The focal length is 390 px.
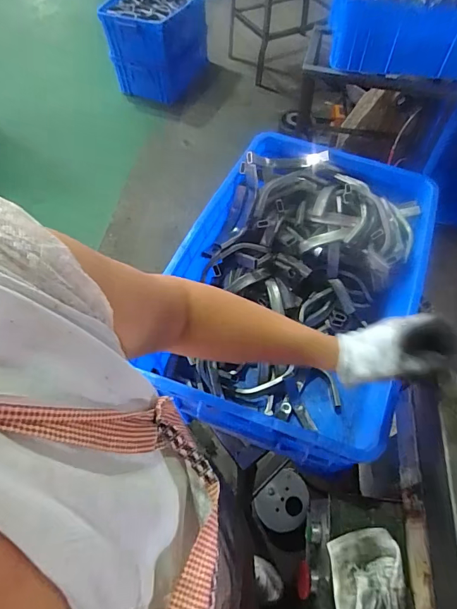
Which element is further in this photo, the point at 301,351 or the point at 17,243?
the point at 301,351

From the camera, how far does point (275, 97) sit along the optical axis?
2255 mm

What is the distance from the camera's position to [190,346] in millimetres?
424

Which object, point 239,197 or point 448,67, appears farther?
point 448,67

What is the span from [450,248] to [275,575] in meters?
1.370

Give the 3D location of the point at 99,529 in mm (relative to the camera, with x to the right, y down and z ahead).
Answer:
(-57, 100, 191)

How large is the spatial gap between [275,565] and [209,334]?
3.178 ft

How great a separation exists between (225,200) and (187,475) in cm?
51.5

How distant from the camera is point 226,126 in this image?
1982 millimetres

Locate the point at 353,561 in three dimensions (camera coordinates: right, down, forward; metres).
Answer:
(0.146, 0.294, 0.465)

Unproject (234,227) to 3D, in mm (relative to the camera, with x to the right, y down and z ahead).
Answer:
(13, -138, 693)

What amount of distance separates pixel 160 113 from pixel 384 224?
1.863m

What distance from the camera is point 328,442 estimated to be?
458mm

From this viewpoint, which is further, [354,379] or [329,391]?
[329,391]

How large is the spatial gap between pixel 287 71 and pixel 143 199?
1126 millimetres

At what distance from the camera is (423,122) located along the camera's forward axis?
4.663 feet

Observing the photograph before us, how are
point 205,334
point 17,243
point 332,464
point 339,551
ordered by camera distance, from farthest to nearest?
point 332,464 → point 339,551 → point 205,334 → point 17,243

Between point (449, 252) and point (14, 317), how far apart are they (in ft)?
5.860

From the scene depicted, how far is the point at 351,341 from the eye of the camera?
41.3cm

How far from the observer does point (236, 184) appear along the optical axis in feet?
2.256

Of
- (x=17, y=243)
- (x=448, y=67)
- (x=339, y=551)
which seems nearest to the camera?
(x=17, y=243)

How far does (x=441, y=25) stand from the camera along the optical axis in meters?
0.998

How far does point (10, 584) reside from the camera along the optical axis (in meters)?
0.160
